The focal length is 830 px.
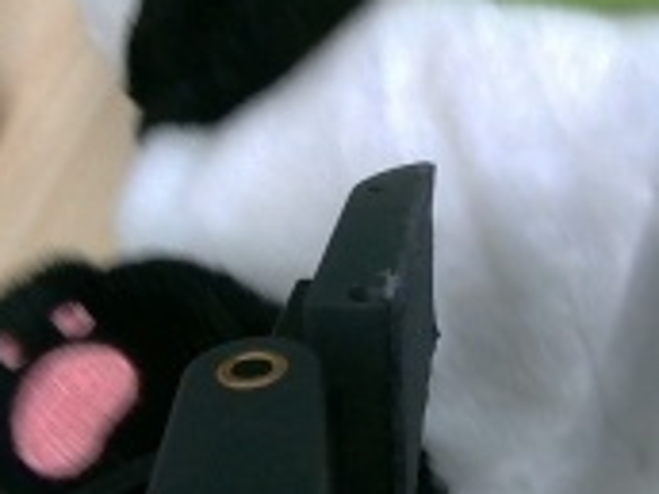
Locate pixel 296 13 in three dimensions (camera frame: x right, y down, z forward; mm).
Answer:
(-5, -39, 139)

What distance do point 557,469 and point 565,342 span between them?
2.3 centimetres

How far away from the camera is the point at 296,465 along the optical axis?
0.200 ft

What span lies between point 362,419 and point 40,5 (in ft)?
0.81

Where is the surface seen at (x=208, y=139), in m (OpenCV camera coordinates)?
(-0.019, -0.018, 0.143)

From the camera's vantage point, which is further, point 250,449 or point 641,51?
point 641,51

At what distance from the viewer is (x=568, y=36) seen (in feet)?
0.42

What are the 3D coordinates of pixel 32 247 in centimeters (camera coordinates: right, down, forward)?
(-8.1, -0.1, 25.4)

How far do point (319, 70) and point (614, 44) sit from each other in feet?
0.16

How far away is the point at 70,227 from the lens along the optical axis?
0.830 ft

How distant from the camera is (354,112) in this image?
13.3cm

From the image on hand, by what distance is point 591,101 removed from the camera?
0.12 m

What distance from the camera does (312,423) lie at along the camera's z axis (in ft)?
0.21

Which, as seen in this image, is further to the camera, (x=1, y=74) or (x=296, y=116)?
(x=1, y=74)

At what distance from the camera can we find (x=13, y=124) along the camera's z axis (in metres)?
0.27

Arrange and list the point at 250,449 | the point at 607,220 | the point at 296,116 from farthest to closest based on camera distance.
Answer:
the point at 296,116 → the point at 607,220 → the point at 250,449

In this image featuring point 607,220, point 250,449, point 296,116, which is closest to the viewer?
point 250,449

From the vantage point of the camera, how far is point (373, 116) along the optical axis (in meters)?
0.13

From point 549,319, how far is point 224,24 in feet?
0.24

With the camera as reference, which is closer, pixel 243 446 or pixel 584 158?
pixel 243 446

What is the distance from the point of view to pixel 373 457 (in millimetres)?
78

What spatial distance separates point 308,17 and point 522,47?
36mm

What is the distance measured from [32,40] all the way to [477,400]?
207 mm
